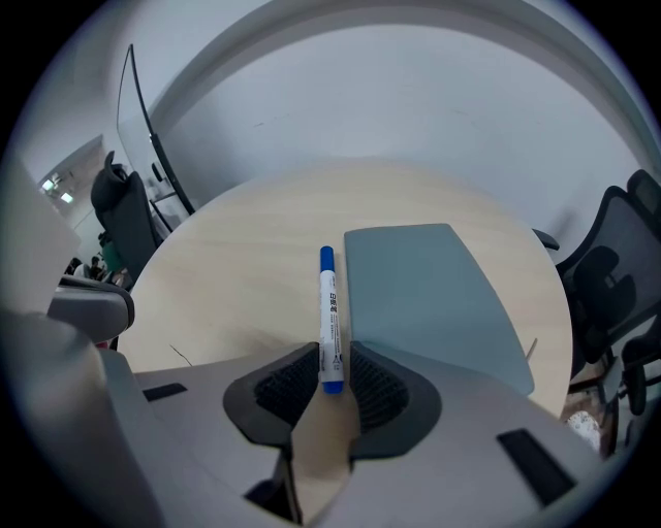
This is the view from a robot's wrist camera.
Estimate the distance from the camera to point 270,315.
It's 15 centimeters away.
From this vantage point, how far off is point 188,242?
I'd estimate 31 centimeters.
i need the depth for point 265,258
Approximately 21 centimeters.
Which one is more distant from the lens: point 335,217 or point 423,265?
The farther one is point 335,217.
Please determine how far apart point 210,174 and point 188,242 are.
Best guess: 115 centimeters.
